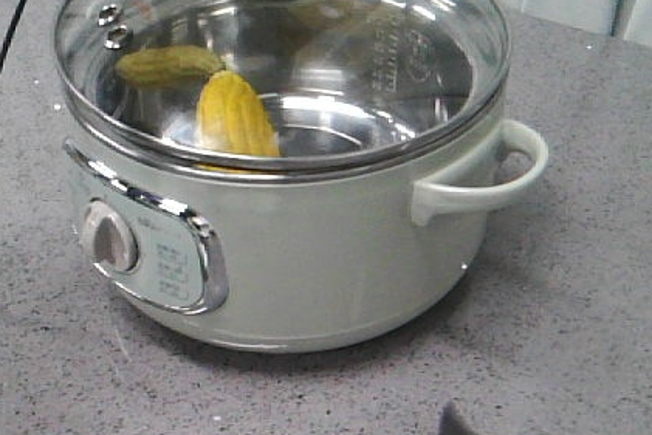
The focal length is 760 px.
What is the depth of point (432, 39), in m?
0.445
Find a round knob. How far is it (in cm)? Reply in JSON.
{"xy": [109, 245], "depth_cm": 38.5}
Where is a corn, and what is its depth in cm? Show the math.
Pixel: (150, 67)
Endpoints: (167, 47), (171, 86)
Apparent size = √((171 - 167)² + (86 - 47)²) = 39 px
True size ≈ 2.4 cm
Depth = focal length · true size / apparent size = 760 · 2.4 / 39 = 46.8 cm
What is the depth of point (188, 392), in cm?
42.3
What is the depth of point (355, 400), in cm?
41.3
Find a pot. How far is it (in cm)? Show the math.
Pixel: (319, 245)
Endpoints: (71, 172), (516, 122)
Apparent size = √((516 - 71)² + (172 - 122)²) = 448 px
True size ≈ 22.5 cm
Depth = focal length · true size / apparent size = 760 · 22.5 / 448 = 38.2 cm
